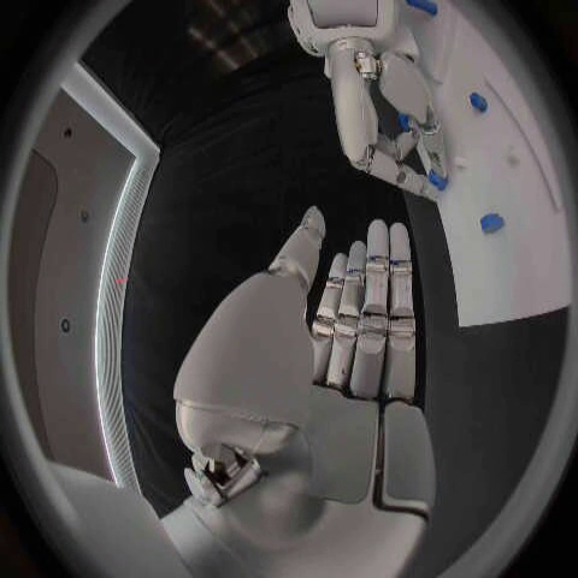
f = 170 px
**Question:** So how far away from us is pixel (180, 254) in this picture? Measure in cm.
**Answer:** about 72.5 centimetres

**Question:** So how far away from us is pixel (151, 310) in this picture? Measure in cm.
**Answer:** about 69.9 centimetres

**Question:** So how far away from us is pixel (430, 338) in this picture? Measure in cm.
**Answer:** about 21.1 centimetres

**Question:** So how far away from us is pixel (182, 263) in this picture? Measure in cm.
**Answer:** about 70.7 centimetres

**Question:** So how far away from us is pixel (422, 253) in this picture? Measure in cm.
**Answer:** about 22.8 centimetres

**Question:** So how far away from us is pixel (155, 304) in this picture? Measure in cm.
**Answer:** about 69.8 centimetres

